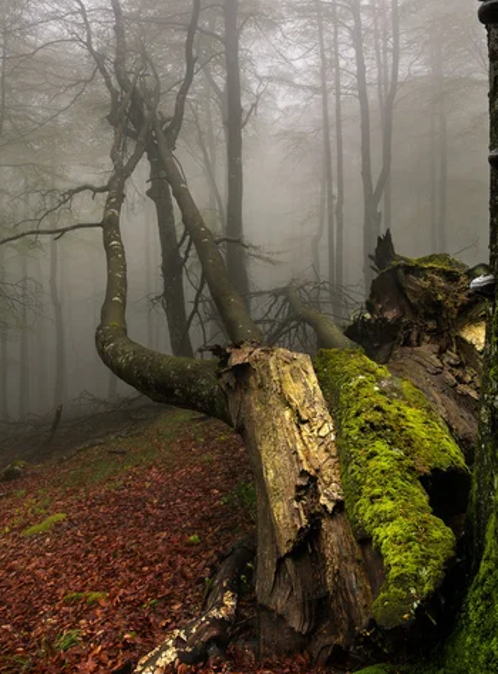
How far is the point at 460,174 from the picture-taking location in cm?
3040

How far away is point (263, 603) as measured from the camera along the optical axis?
2.54 m

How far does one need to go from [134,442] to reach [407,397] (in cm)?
593

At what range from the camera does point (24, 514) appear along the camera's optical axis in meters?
6.27

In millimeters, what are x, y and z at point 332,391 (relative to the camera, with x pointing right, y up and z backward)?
(637, -409, -3309)

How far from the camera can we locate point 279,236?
48.5 m

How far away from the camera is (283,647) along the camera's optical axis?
7.98 ft

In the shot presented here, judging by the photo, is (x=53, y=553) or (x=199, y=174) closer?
(x=53, y=553)

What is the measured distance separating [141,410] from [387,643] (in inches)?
369

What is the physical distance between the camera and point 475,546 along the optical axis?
166 centimetres

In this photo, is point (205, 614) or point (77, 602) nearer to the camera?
point (205, 614)

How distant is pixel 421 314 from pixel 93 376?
1483 inches

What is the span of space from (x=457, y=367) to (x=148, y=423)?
6785 millimetres

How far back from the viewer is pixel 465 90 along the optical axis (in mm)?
22086

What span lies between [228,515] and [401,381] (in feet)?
7.56

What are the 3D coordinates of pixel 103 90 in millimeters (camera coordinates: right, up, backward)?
(-5165, 8814, -15474)

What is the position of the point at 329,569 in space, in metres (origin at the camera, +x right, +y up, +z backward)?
(0.42, -1.20, -2.32)

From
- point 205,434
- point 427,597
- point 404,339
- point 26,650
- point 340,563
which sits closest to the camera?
point 427,597

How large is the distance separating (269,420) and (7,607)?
287cm

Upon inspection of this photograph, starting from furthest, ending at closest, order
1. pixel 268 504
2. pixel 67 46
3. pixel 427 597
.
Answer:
1. pixel 67 46
2. pixel 268 504
3. pixel 427 597

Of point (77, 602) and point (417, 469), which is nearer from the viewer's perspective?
point (417, 469)

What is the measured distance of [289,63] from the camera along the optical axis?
18557 mm

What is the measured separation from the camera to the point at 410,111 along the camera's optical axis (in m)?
26.5
